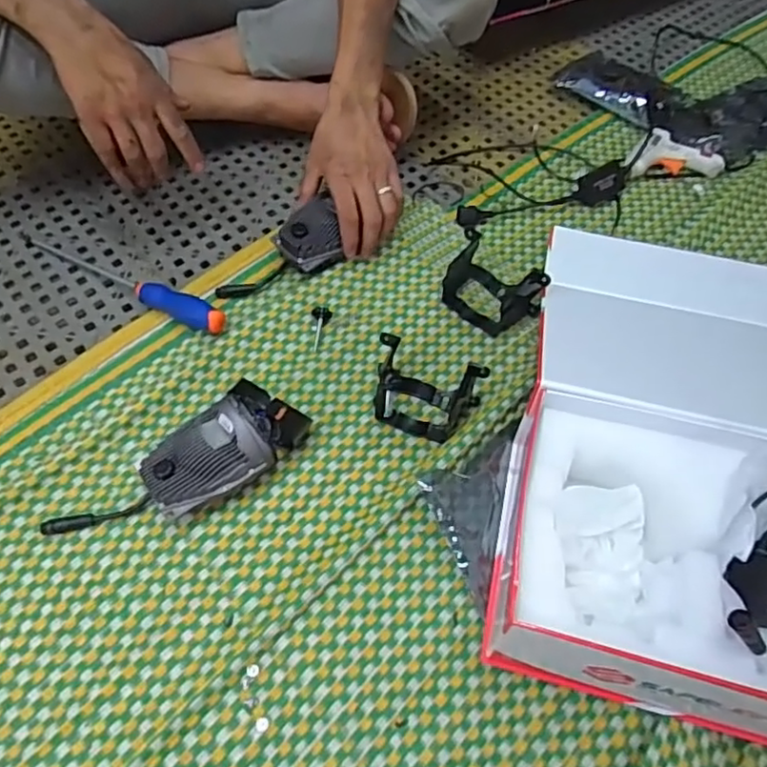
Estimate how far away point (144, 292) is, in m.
0.712
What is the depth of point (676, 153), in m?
0.861
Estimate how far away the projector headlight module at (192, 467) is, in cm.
57.7
